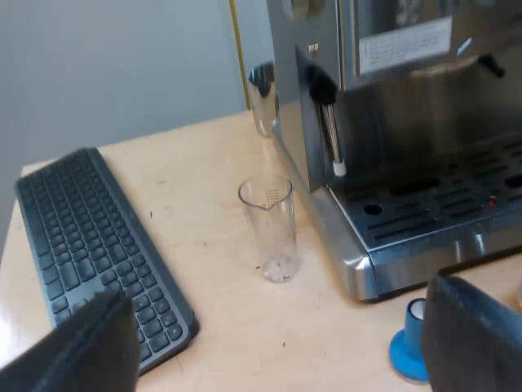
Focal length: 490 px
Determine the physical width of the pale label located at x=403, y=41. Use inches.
1.0
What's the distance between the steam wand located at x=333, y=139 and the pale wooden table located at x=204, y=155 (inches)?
11.4
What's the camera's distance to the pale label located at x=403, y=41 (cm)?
34.8
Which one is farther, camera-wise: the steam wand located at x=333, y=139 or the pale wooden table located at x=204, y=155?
pale wooden table
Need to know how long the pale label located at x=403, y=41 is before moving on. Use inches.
2.7
